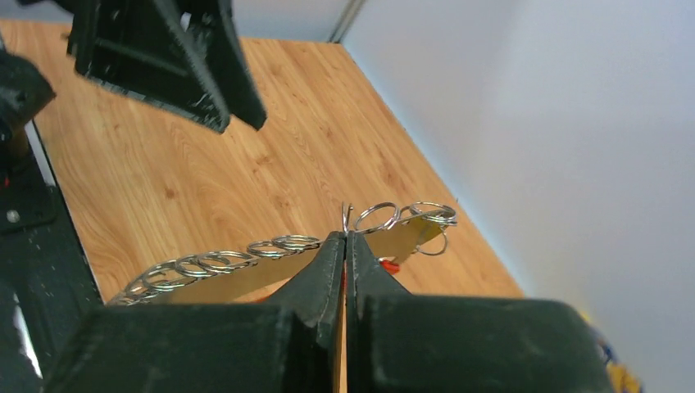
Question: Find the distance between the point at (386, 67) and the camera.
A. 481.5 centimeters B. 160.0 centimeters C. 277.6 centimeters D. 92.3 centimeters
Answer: D.

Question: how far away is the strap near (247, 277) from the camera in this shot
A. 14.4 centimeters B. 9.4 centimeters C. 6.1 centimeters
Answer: A.

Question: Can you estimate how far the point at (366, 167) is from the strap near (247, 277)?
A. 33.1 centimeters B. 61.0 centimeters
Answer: B.

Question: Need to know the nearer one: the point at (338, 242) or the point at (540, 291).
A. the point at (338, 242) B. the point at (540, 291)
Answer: A.

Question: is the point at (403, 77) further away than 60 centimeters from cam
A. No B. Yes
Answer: B.

